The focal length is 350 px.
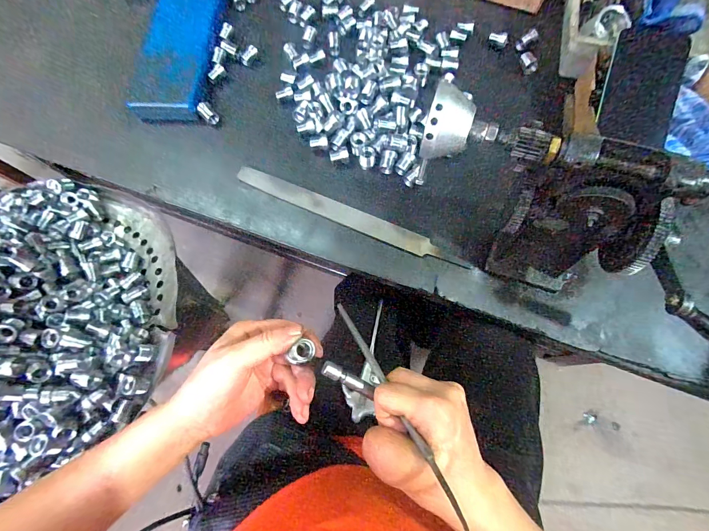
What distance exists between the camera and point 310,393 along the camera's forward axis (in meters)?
0.278

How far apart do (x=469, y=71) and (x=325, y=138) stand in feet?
0.791

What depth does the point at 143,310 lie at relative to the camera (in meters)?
0.424

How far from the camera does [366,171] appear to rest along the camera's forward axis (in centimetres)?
43.2

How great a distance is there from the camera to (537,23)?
0.484 meters

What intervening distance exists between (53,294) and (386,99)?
0.460 m

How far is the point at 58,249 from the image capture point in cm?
45.3

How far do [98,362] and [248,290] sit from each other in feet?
2.052

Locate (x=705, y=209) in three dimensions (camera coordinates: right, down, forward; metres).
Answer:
(0.408, -0.065, 0.402)

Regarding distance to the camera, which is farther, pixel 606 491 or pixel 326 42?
pixel 606 491

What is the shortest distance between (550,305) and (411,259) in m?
0.160

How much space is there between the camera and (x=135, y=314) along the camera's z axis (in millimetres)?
416

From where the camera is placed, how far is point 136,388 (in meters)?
0.395

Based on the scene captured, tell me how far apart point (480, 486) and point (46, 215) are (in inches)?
22.94

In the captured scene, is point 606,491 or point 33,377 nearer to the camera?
point 33,377

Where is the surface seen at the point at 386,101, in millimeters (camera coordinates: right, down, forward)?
(40, -204, 432)

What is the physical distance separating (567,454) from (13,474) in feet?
3.563

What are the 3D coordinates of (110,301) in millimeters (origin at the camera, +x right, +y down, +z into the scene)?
(-302, 44, 428)

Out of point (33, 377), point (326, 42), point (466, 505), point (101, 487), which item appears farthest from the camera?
point (326, 42)

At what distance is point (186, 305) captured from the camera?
17.39 inches

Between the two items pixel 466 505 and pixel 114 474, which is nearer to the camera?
pixel 466 505

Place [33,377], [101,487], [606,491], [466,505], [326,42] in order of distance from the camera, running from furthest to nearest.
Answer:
[606,491]
[326,42]
[33,377]
[101,487]
[466,505]

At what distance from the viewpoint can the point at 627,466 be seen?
0.840 meters
